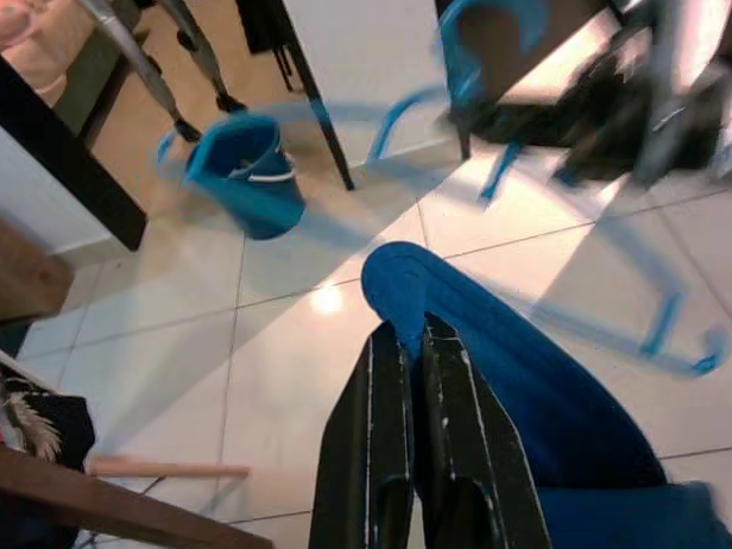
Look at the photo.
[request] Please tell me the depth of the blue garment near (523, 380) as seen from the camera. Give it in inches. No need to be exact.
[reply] The camera is 5 in from the blue garment near (523, 380).
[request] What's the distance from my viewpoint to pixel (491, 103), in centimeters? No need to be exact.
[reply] Its depth is about 29 cm.
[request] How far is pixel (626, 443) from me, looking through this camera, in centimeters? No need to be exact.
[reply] Maybe 14 cm.
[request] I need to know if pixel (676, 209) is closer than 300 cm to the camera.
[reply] yes
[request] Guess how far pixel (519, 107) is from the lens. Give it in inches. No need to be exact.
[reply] Approximately 11 in.
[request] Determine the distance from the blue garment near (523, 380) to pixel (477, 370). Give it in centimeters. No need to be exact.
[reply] Roughly 6 cm in a straight line.
